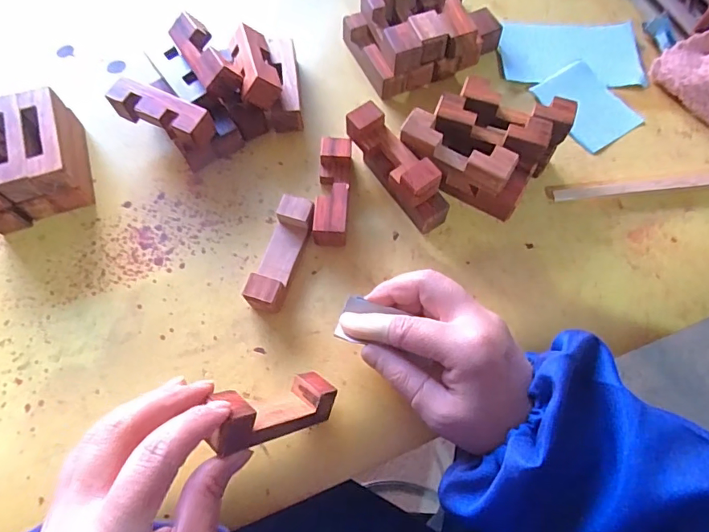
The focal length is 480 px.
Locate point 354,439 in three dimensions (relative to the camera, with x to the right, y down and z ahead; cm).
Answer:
(0.0, 10.6, 29.1)

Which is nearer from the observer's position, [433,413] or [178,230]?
[433,413]

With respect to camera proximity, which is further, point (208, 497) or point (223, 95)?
point (223, 95)

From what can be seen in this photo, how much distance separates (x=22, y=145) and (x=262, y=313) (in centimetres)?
19.5

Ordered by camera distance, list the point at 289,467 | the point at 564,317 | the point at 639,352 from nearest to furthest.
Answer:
the point at 289,467 → the point at 564,317 → the point at 639,352

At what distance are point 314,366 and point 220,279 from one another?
0.293 ft

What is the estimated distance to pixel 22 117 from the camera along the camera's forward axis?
329mm

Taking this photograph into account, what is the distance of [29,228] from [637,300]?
16.77 inches

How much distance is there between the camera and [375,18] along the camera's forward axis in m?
0.375

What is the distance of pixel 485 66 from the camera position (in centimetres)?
39.5

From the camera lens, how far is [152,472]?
18.3cm

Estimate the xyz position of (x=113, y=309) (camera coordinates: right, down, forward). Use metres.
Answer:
(-0.161, 0.029, 0.320)

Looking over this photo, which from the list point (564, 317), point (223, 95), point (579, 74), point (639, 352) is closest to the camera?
point (564, 317)

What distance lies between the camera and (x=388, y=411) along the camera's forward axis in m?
0.297

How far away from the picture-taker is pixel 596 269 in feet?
1.062

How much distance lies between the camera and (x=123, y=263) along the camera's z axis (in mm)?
334

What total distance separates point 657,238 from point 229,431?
1.004 feet

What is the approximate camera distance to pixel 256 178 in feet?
1.170

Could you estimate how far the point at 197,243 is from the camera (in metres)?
0.340

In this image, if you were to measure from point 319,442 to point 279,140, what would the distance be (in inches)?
8.71

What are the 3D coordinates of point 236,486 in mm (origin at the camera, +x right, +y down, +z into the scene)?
(-69, 129, 280)

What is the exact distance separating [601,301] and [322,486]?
216 mm

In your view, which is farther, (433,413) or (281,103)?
(281,103)
